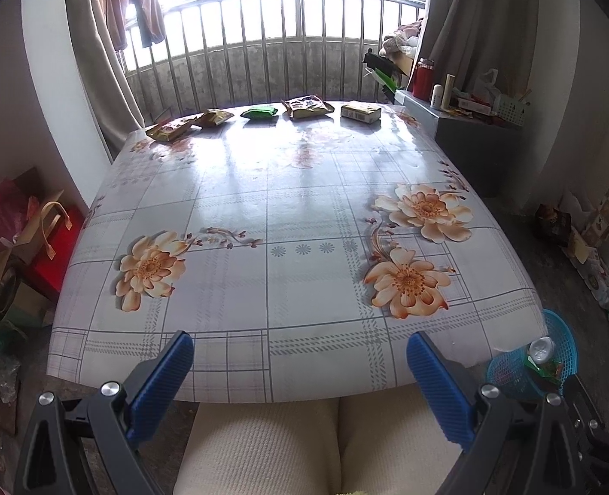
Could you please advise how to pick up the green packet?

Grip it gently, without crushing it.

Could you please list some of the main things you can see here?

There is a table with a flowery cover, several snack-like packets, a small box, a blue basket, curtains and a railing.

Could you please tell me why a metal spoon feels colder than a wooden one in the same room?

Metal conducts heat away from your hand faster than wood does.

Which of the spot at (312, 51) or the spot at (68, 276) is the shorter distance from the camera?

the spot at (68, 276)

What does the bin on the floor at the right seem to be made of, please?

It seems to be made of plastic.

Distance, the table @ (254, 283) to the spot at (312, 51)?

2087mm

